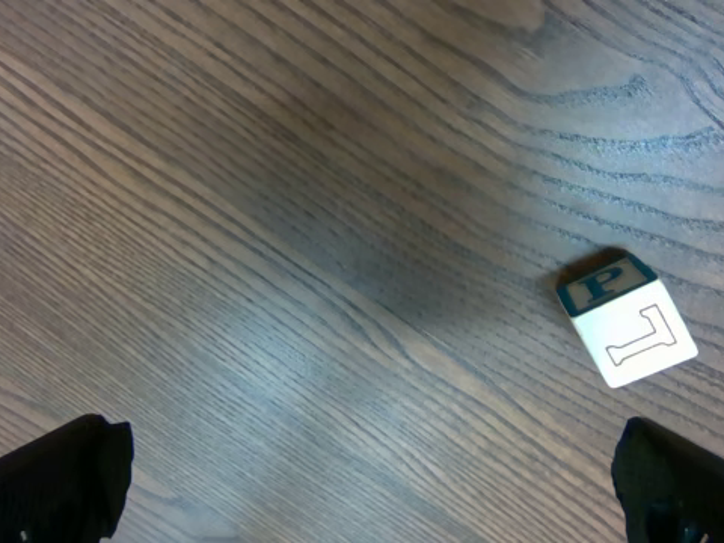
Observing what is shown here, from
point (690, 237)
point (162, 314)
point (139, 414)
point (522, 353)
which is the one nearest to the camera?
point (690, 237)

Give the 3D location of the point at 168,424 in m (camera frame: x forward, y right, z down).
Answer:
(0.249, -0.100, 0.079)

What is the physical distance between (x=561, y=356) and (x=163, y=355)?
0.593ft

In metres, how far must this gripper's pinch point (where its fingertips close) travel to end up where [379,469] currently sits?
0.15

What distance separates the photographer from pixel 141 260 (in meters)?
0.22

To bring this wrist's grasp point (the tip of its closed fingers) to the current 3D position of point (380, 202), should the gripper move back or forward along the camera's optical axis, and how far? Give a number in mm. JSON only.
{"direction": "forward", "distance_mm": 97}

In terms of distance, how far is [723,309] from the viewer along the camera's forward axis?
182mm

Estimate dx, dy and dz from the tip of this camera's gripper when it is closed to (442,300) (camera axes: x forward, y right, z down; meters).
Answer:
(0.106, 0.035, -0.022)

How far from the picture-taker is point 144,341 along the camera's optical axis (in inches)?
9.23

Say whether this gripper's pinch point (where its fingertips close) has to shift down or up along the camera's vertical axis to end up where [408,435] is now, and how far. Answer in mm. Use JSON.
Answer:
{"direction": "down", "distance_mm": 41}

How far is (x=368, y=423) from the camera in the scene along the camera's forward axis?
0.23m

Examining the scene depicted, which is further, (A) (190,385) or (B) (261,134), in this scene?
(A) (190,385)

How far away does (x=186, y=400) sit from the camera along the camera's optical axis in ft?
0.79

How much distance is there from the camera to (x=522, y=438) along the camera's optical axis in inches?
8.43

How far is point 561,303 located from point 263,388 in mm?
137

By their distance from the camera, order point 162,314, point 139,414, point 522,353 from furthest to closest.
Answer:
1. point 139,414
2. point 162,314
3. point 522,353

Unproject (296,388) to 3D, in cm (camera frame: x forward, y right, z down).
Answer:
(22.7, -3.1, 5.4)

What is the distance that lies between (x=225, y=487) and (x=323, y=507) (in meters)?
0.05

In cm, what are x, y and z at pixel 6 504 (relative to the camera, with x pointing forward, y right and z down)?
(6.5, -4.9, 3.2)

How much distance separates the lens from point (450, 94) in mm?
175

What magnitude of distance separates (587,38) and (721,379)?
13.8 centimetres

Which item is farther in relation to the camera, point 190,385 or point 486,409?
point 190,385

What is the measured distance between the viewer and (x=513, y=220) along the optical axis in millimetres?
185

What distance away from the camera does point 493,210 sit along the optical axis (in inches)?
7.30

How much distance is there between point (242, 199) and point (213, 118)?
0.03 metres
